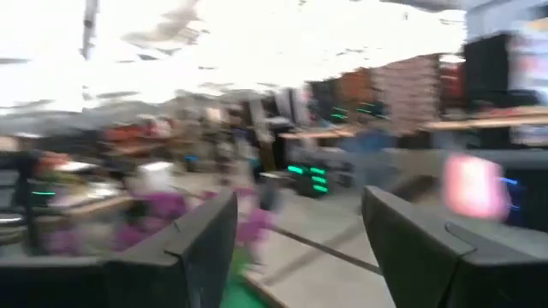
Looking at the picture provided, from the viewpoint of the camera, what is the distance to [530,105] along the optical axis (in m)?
2.47

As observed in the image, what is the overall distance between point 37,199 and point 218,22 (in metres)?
4.06

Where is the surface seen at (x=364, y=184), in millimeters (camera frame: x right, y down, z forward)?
(1126, 406, 3407)

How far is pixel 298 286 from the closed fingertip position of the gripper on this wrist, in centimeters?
201.2

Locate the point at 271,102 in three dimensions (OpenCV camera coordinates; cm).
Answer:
(-2.3, -74.8, 424.0)

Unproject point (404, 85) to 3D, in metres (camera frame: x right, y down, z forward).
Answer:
(1.493, -0.739, 3.127)

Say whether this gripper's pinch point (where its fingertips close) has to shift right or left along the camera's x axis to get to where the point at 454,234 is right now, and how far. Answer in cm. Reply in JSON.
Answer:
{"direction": "right", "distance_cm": 3.2}

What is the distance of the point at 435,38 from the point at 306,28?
1717 millimetres

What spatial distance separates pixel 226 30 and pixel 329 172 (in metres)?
2.60

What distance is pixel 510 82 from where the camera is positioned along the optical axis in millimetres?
2607

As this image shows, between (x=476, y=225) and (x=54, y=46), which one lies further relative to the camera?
(x=54, y=46)

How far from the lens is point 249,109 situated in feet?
14.80

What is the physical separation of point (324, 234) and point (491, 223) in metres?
1.37

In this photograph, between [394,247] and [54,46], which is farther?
[54,46]

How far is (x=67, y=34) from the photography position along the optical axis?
128.25 inches

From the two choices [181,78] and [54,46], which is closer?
[54,46]

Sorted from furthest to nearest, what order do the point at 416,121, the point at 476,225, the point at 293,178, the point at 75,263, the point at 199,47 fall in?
the point at 199,47 → the point at 293,178 → the point at 416,121 → the point at 476,225 → the point at 75,263

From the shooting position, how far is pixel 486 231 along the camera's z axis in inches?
86.74

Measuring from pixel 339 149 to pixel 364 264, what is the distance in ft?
5.76

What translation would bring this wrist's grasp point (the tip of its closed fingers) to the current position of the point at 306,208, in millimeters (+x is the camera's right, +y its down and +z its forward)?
(392, 649, 3143)

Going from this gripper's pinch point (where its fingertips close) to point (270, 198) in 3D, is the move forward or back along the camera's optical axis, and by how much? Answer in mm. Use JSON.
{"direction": "forward", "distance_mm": 250}

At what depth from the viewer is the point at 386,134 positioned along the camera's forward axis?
11.283 feet

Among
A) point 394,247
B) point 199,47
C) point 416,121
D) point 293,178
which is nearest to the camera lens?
point 394,247

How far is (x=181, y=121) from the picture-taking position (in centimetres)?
474.3

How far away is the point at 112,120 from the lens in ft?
13.99

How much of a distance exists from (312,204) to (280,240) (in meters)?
0.88

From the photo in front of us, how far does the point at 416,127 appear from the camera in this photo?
310.9 centimetres
